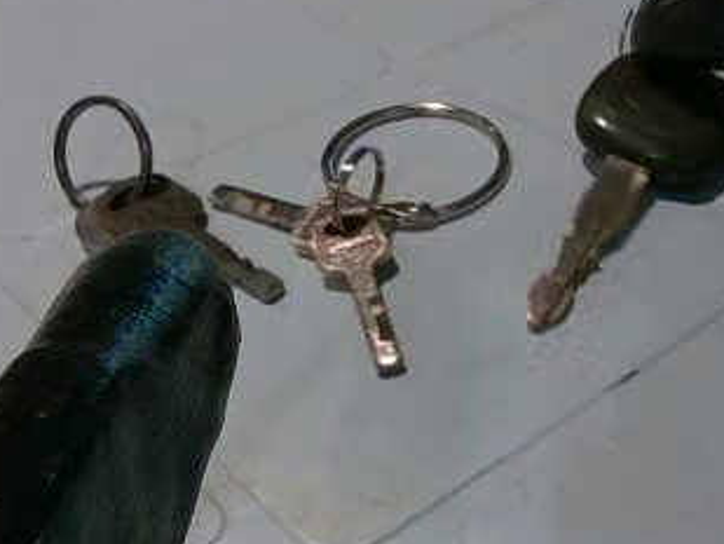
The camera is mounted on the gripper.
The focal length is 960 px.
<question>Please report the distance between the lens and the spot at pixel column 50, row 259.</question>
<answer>Approximately 21.3 cm.</answer>
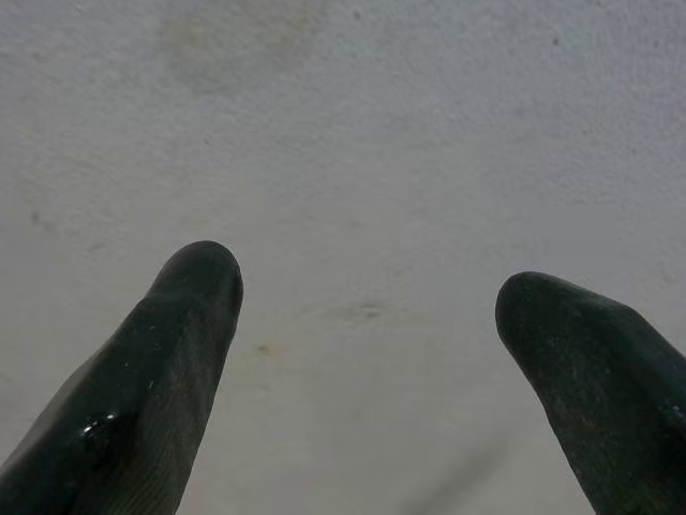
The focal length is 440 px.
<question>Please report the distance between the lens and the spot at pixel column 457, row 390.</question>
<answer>Approximately 31.5 cm.</answer>
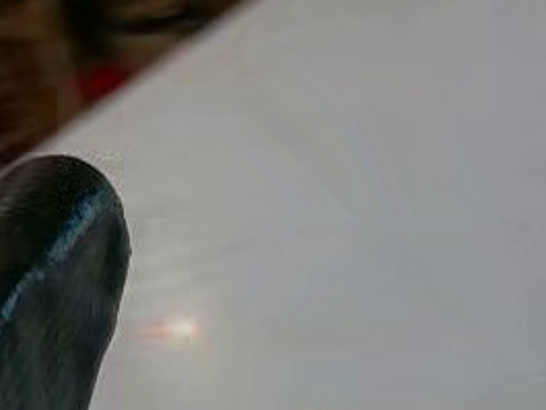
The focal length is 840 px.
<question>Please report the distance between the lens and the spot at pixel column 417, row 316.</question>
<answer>Approximately 28.3 cm.</answer>
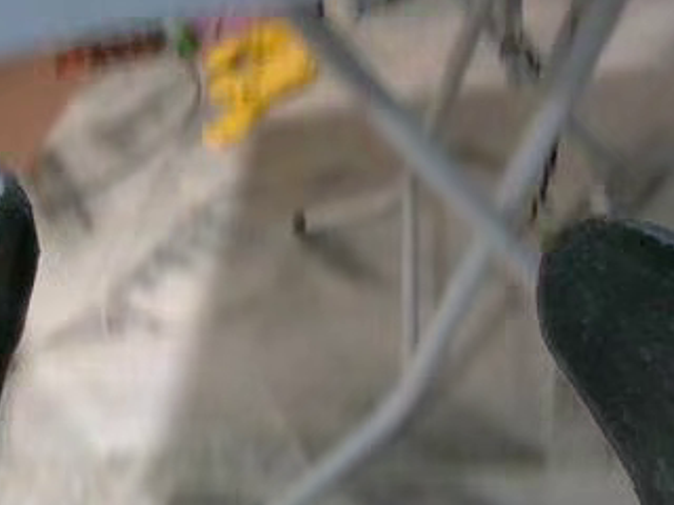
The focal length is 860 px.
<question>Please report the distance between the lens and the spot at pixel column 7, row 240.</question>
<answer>Approximately 9.2 cm.</answer>
